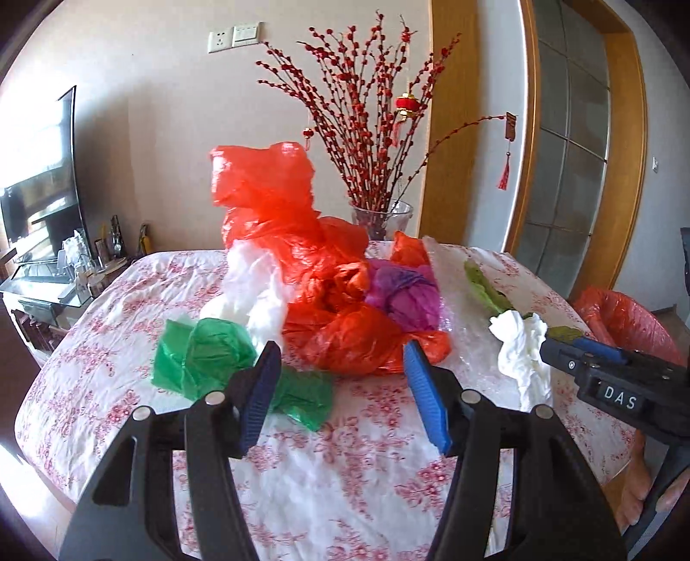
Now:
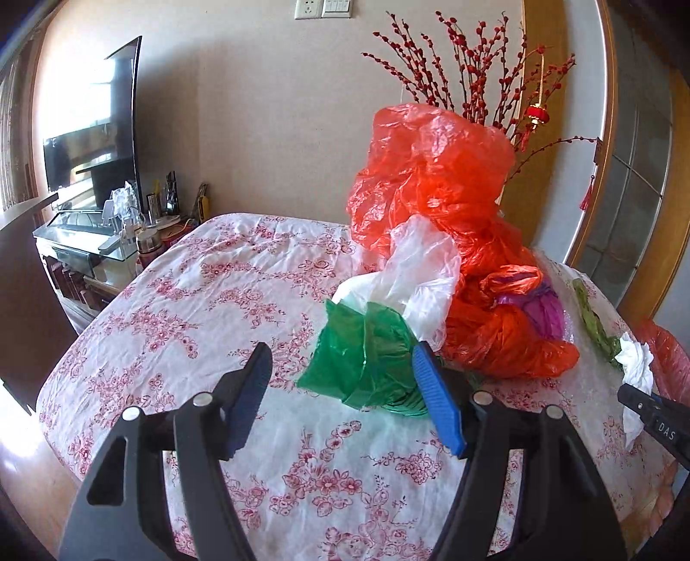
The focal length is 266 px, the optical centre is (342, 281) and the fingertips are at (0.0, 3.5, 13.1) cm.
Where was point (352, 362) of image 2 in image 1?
[179, 364]
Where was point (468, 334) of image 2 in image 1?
[311, 336]
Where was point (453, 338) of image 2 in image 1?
[297, 342]
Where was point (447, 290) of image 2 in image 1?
[278, 298]
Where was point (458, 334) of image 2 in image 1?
[302, 337]
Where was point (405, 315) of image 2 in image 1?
[248, 325]
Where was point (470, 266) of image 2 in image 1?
[320, 271]
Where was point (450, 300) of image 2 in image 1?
[286, 307]
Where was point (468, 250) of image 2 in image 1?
[314, 257]
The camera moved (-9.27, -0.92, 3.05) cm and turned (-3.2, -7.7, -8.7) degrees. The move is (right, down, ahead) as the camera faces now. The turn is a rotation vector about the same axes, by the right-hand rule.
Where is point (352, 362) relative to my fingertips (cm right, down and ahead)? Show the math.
In image 1: (179, 364)
Lens distortion: too large to triangulate
Depth by eye ≈ 11.8 cm
Right of the camera = (x − centre x) × depth ÷ focal length = (352 − 342) × 11.8 ÷ 266 = 0.4 cm
Down from the camera = (y − centre y) × depth ÷ focal length = (362 − 281) × 11.8 ÷ 266 = 3.6 cm
Offset = (right, down, depth) − fingertips = (0.4, 3.6, 11.8) − (0.0, 3.5, 13.1) = (0.4, 0.1, -1.3) cm
Would the fingertips close on that exact spot? yes
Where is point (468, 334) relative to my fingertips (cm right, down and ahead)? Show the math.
In image 1: (311, 336)
Lens distortion: too large to triangulate
Depth by eye ≈ 17.2 cm
Right of the camera ≈ 9.0 cm
Down from the camera ≈ 3.7 cm
Offset = (right, down, depth) − fingertips = (9.0, 3.7, 17.2) − (0.0, 3.5, 13.1) = (9.0, 0.2, 4.1) cm
Would the fingertips close on that exact spot? no
